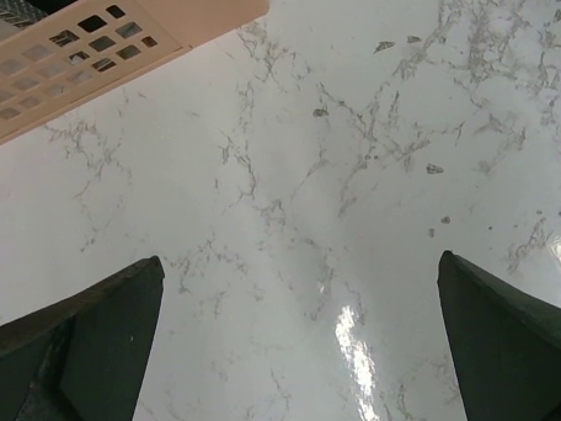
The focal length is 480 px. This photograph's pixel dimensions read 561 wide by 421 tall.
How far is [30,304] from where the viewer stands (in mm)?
369

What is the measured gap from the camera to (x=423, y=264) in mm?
303

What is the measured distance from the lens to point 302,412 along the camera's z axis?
0.31 m

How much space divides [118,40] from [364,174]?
18.6cm

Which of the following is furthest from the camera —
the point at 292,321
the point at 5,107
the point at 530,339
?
the point at 5,107

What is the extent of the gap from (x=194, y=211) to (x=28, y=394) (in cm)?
26.8

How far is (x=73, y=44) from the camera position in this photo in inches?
12.27

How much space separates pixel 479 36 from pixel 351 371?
0.767 feet

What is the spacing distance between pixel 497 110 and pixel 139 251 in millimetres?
263

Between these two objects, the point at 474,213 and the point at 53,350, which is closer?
the point at 53,350

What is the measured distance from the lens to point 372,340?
30.5 centimetres

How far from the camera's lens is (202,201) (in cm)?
34.4

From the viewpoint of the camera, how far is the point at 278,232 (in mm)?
329

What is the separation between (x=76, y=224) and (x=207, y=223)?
0.10 meters

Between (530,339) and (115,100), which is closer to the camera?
(530,339)

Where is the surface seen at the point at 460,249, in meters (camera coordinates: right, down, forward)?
(0.114, 0.024, 0.298)

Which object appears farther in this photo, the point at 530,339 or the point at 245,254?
the point at 245,254

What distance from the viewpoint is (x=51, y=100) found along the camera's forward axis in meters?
0.36

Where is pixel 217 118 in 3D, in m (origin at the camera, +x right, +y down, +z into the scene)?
(-0.045, -0.066, 0.349)

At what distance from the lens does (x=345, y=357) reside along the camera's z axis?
309mm

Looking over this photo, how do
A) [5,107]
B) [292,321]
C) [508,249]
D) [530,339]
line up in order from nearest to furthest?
[530,339] → [508,249] → [292,321] → [5,107]

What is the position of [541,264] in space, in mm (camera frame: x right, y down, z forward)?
(160, 33, 286)

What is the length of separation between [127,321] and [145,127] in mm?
265
